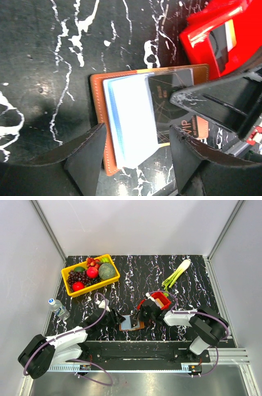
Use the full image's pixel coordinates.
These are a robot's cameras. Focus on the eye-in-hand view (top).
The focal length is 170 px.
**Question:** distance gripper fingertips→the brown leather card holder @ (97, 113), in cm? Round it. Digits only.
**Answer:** 4

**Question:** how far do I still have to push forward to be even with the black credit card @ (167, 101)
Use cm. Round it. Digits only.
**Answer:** 5

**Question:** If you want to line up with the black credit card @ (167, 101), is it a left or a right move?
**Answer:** right

